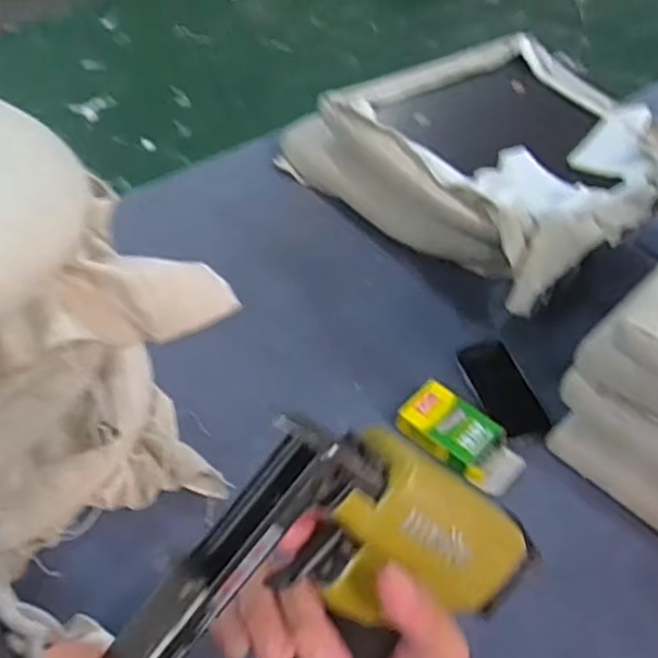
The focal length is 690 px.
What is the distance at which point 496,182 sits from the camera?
100.8cm

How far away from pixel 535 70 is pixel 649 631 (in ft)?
3.084

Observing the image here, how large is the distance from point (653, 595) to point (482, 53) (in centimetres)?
93.3

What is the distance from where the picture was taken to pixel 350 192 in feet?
3.940

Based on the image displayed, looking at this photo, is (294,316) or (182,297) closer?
(182,297)

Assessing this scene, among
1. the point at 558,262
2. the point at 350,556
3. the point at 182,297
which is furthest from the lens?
the point at 558,262

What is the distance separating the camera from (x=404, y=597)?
0.844ft

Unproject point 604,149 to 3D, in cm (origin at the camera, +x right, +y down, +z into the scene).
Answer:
(43.0, -27.9, 111.8)

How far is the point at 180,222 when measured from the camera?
3.783 ft

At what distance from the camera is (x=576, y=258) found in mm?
945

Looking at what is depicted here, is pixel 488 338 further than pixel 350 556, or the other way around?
pixel 488 338

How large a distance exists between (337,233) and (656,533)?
62.3 cm

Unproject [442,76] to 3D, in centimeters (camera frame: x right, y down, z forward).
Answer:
(19.3, -42.9, 121.2)

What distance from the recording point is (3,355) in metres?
0.566

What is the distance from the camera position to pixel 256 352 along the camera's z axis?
3.248ft

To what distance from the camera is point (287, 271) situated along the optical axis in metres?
1.051

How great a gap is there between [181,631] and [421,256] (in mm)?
964

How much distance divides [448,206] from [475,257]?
0.123 metres

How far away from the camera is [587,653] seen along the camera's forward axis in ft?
2.499

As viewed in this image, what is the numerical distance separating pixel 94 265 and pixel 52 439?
0.663 ft

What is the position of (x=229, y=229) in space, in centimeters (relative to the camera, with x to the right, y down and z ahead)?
(-16.3, -16.1, 112.2)

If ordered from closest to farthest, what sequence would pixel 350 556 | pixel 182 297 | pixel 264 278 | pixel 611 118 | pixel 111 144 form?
pixel 350 556
pixel 182 297
pixel 264 278
pixel 611 118
pixel 111 144
